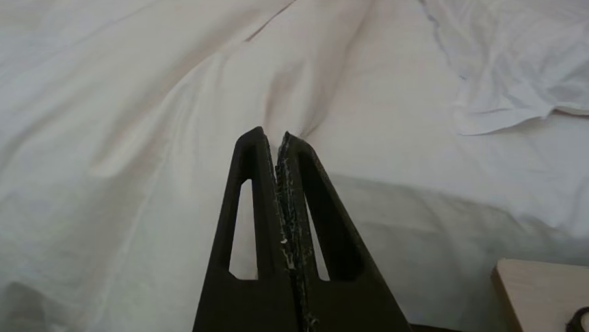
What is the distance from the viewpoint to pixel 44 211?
0.44 metres

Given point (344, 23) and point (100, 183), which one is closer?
point (100, 183)

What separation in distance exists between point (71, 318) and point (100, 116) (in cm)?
22.8

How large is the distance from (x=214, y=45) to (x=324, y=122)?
0.18m

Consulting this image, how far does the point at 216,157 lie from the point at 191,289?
142mm

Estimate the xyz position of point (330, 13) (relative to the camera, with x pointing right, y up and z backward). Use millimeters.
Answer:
(52, 229, -671)

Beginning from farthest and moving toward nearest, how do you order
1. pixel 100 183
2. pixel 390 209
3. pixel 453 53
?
pixel 453 53, pixel 390 209, pixel 100 183

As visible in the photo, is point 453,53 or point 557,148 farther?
point 453,53

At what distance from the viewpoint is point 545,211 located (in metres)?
0.56

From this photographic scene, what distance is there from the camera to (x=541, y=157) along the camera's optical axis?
0.59 metres

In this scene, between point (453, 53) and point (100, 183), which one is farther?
point (453, 53)

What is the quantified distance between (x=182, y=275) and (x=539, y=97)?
19.81 inches

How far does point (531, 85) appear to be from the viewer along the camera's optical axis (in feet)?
2.00

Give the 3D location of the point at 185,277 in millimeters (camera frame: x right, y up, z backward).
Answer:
(-114, -117, -450)

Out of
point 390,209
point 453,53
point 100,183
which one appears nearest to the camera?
point 100,183

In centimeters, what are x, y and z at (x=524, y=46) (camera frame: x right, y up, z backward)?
(30.7, 16.0, -62.7)

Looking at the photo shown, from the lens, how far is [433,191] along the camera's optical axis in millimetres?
556

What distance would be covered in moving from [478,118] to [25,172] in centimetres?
56.1

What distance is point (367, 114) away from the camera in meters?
0.63

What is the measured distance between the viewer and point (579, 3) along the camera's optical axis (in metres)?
0.75

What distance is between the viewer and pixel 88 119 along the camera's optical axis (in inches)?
18.37

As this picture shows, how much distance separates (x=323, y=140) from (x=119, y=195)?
263 mm

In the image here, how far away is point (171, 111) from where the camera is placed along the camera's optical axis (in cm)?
50.1
